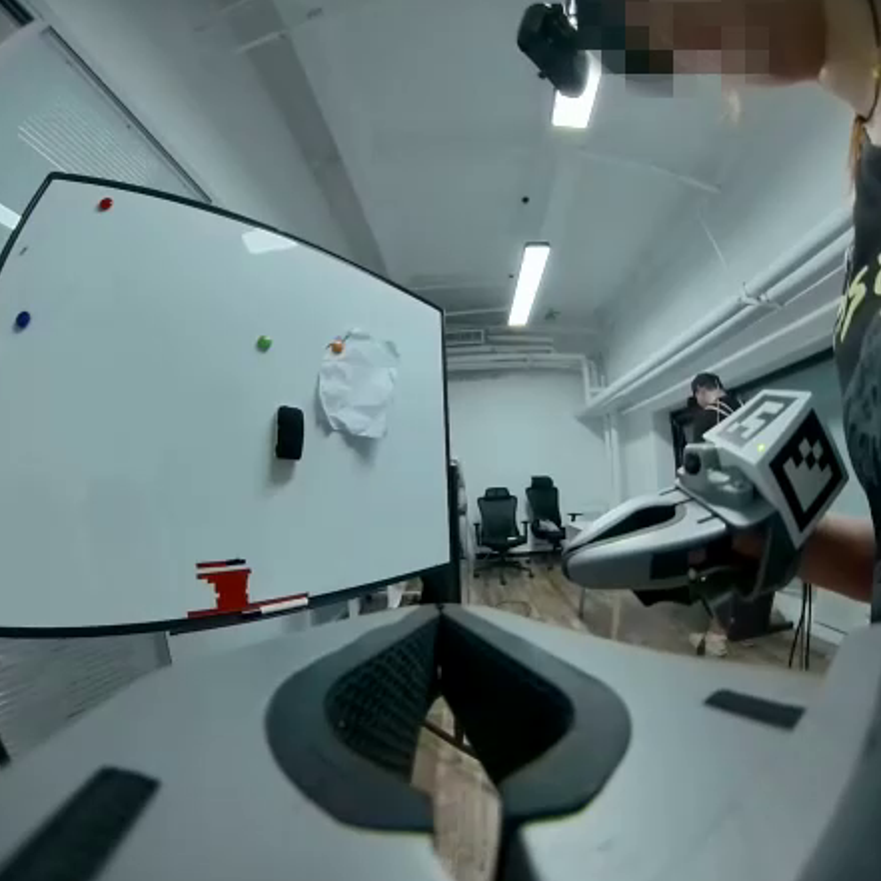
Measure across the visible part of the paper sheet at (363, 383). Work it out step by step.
Real size: about 18.5 cm
Edge pixels: (320, 374), (395, 390)
Size in pixels = sqrt((395 - 320)^2 + (390 - 374)^2) = 77 px
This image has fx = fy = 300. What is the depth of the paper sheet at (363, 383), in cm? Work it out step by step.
Depth = focal length * real size / size in pixels = 300 * 18.5 / 77 = 72.1 cm
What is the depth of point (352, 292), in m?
0.74
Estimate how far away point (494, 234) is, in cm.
252.1
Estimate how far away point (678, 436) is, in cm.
261.8
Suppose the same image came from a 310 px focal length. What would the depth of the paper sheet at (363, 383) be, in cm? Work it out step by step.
Depth = focal length * real size / size in pixels = 310 * 18.5 / 77 = 74.5 cm
